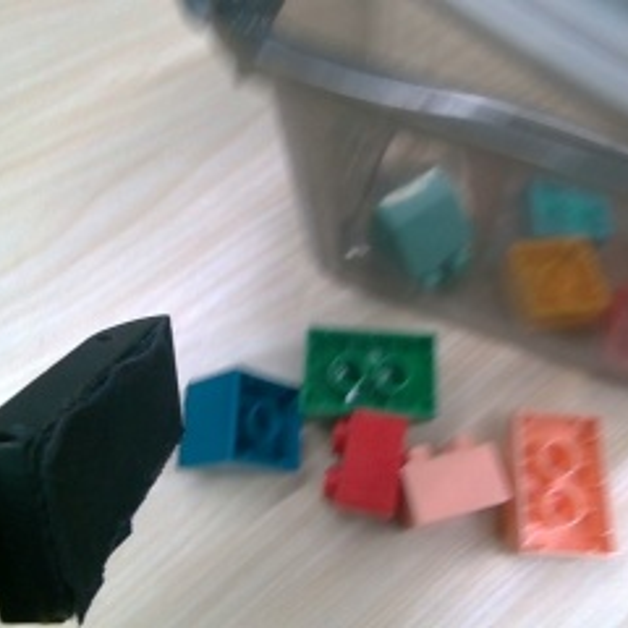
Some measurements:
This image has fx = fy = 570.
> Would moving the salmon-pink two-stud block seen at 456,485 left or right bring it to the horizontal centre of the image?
left
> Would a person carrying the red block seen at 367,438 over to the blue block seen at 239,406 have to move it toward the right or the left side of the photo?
left
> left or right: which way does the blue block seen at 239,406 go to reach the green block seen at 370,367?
right
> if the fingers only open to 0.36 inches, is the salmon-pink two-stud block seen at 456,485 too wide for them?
yep
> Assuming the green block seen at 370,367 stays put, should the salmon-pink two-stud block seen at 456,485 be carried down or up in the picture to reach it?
up
